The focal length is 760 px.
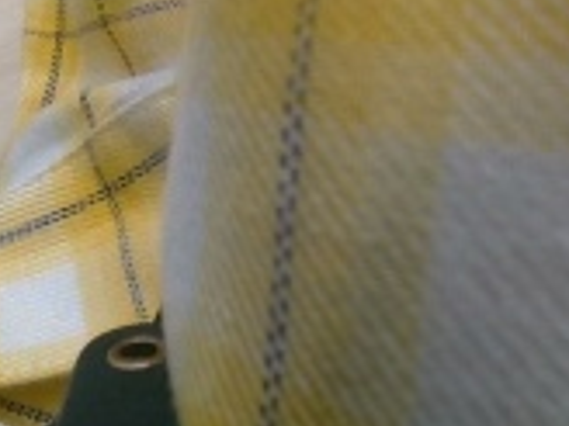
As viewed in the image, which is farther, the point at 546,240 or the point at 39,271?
the point at 39,271

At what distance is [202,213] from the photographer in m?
0.069

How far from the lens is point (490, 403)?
0.054 m

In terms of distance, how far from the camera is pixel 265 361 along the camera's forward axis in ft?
0.209

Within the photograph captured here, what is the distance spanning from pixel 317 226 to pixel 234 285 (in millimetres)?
11

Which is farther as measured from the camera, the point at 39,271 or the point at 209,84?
the point at 39,271

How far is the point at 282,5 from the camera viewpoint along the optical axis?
60 millimetres

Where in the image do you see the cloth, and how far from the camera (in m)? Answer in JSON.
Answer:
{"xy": [497, 195], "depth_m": 0.053}

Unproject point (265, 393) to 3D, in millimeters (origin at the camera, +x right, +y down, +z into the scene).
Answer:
(-1, 15, 64)

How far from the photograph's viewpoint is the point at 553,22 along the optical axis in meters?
0.051

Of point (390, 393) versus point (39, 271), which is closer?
point (390, 393)

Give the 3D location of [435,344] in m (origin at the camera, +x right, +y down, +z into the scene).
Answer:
(0.011, 0.010, 0.056)

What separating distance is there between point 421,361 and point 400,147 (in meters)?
0.016

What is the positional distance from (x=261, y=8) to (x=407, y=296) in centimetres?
2.6

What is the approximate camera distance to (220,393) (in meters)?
0.067

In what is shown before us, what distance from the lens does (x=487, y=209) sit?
0.053m

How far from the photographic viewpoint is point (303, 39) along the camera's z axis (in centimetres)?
6.0
